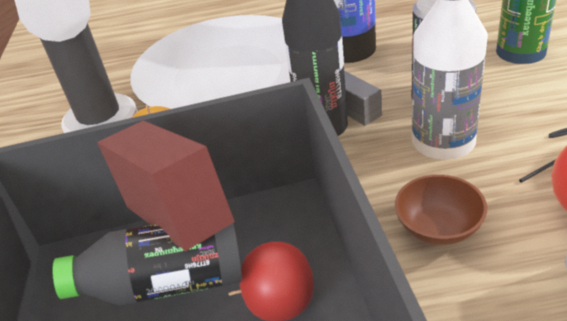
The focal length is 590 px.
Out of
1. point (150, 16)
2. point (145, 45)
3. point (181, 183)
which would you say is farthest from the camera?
point (150, 16)

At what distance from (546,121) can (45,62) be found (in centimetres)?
70.2

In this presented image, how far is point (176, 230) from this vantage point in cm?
40.8

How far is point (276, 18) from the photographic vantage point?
2.808ft

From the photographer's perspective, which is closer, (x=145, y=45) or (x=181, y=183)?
(x=181, y=183)

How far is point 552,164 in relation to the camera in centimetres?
58.4

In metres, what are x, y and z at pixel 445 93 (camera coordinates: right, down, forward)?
(0.157, -0.064, 0.562)

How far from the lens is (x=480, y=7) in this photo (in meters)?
0.857

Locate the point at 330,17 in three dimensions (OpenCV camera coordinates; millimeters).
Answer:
(46, -140, 579)

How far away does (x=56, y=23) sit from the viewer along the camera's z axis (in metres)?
0.594

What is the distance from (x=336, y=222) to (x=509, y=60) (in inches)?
14.15

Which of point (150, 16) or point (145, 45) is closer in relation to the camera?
point (145, 45)

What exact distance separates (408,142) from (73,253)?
366mm

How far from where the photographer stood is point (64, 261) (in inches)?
17.07

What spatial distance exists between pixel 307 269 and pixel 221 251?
0.247ft

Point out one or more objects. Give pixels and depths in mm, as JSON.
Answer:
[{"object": "plate", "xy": [212, 61], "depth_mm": 825}, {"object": "block", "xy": [168, 182], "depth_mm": 397}, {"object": "bottle", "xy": [448, 72], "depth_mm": 546}]

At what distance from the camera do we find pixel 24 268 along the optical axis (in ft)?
1.774

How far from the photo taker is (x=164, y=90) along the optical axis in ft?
2.535
